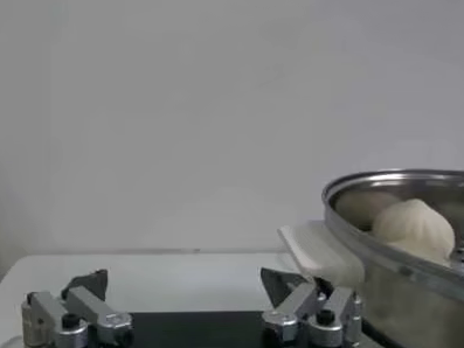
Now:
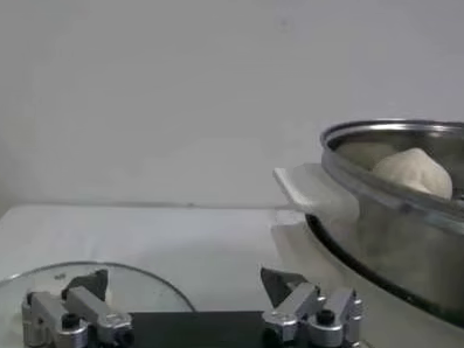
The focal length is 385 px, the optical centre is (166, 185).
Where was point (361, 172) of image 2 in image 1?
[361, 234]
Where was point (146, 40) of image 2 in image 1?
[149, 94]
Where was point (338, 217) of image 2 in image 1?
[343, 281]
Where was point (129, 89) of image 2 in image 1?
[133, 140]
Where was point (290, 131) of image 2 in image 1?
[292, 175]
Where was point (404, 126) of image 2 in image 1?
[404, 176]
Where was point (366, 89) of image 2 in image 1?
[363, 133]
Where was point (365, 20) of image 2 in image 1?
[357, 69]
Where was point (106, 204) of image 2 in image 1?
[114, 253]
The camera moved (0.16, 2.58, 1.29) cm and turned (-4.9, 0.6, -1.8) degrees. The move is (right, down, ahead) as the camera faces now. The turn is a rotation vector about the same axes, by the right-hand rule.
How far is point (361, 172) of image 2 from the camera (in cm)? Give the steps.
In image 1: (361, 234)
Lens distortion: small
Without the rotation = (361, 234) rotated by (4.9, -0.6, 1.8) degrees = (353, 207)
Parallax in y = 207 - 172 = 35 px
Pixels from centre = 207 - 185 = 22 px
Depth = (focal length * move down - pixels from centre * move ahead) / parallax = (385 * 2.58 - 22 * 1.29) / 35 = (993.3 - 28.38) / 35 = 964.92 / 35 = 27.6 cm
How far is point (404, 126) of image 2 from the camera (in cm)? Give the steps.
In image 1: (404, 176)
Lens distortion: small
Without the rotation = (404, 176) rotated by (4.9, -0.6, 1.8) degrees = (400, 151)
Parallax in y = 151 - 126 = 25 px
Pixels from centre = 151 - 185 = -34 px
Depth = (focal length * move down - pixels from centre * move ahead) / parallax = (385 * 2.58 - (-34) * 1.29) / 25 = (993.3 - (-43.86)) / 25 = 1037.16 / 25 = 41.5 cm
